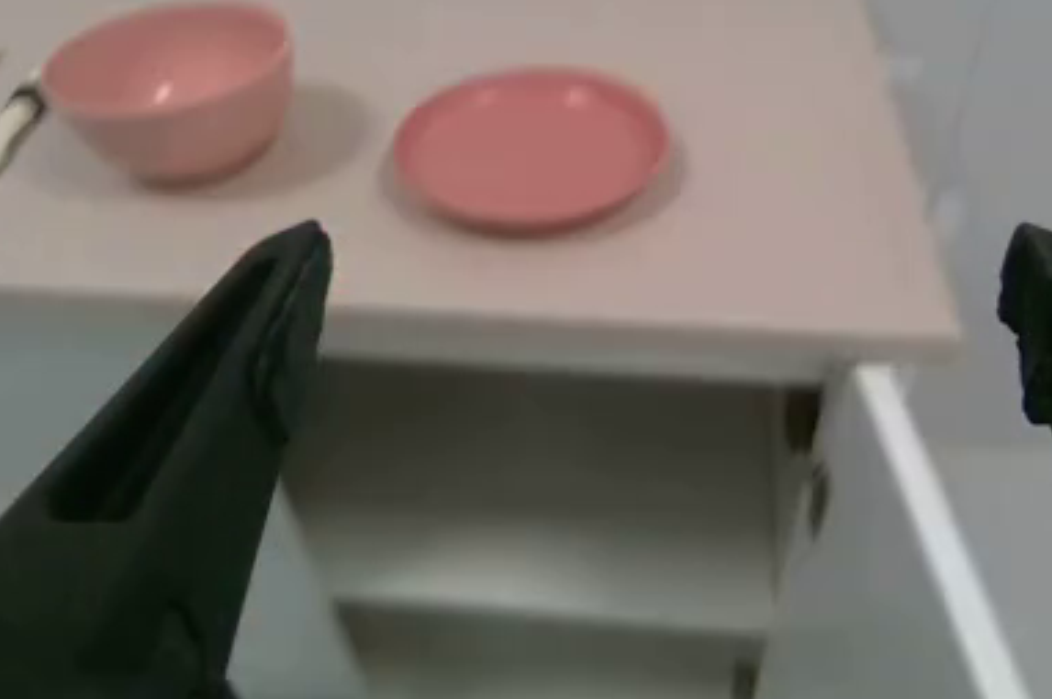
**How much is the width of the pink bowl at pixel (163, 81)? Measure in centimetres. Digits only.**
14.3

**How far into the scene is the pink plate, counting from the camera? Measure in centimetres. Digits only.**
57.7

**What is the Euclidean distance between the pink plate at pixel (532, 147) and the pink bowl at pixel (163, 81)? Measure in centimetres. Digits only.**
25.3

